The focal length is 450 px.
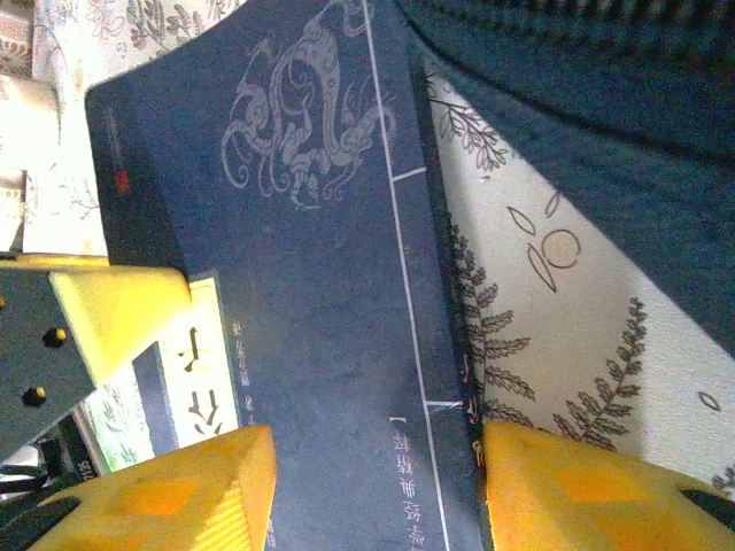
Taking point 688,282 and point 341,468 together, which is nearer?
point 688,282

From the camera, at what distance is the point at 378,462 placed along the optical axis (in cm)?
10.6

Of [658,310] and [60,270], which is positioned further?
[60,270]

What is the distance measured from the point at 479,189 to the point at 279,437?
87 mm

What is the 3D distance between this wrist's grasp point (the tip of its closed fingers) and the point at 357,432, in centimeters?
1.7

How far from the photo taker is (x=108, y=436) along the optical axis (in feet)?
0.895

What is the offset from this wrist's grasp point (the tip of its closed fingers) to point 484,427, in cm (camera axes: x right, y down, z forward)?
(2.2, -0.5, -0.3)

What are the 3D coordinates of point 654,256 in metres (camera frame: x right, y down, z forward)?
(0.046, -0.003, 0.072)

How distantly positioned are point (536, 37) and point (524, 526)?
0.083m

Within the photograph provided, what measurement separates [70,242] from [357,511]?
0.295 m

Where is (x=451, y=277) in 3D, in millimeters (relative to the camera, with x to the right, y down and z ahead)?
(17, 0, 95)

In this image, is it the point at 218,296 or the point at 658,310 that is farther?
the point at 218,296

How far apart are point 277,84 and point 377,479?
0.106m

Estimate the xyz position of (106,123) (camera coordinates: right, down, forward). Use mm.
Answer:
(-99, -57, 166)

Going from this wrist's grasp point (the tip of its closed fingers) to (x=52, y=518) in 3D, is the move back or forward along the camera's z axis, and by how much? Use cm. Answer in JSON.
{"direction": "back", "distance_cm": 3.4}

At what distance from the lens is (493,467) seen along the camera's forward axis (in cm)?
8.3

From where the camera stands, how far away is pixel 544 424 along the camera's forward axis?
87 millimetres

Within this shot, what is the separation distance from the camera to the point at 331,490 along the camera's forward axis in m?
0.116

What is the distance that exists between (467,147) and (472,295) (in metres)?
0.032

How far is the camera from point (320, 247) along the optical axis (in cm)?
11.4

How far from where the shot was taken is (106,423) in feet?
0.896

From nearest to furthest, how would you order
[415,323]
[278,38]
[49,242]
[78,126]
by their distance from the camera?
[415,323]
[278,38]
[78,126]
[49,242]

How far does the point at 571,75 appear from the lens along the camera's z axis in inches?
3.05

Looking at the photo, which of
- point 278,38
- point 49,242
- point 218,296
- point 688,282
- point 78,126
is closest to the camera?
point 688,282

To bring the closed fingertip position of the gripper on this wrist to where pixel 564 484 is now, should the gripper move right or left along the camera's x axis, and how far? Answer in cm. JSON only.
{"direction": "right", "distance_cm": 2.9}

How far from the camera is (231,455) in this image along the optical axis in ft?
0.249
